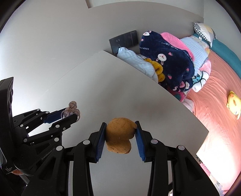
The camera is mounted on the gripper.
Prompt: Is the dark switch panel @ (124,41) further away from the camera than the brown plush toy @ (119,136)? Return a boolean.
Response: True

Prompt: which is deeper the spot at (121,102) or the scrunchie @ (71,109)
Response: The spot at (121,102)

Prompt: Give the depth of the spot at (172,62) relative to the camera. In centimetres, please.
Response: 30.6 cm

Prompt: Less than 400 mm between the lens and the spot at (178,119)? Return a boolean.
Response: True

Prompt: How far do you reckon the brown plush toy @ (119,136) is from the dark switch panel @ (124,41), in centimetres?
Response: 45.3 cm

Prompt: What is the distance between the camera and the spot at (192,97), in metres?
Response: 0.457 m

